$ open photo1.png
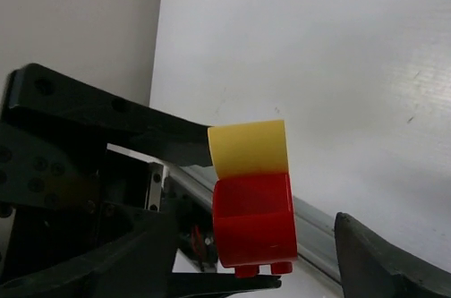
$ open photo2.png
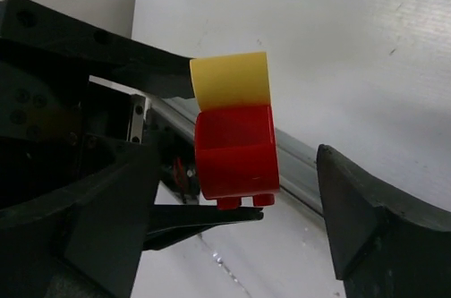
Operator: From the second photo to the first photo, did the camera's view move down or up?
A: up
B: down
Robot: A
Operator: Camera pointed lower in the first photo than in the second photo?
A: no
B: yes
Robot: A
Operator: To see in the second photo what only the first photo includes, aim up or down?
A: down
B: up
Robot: B
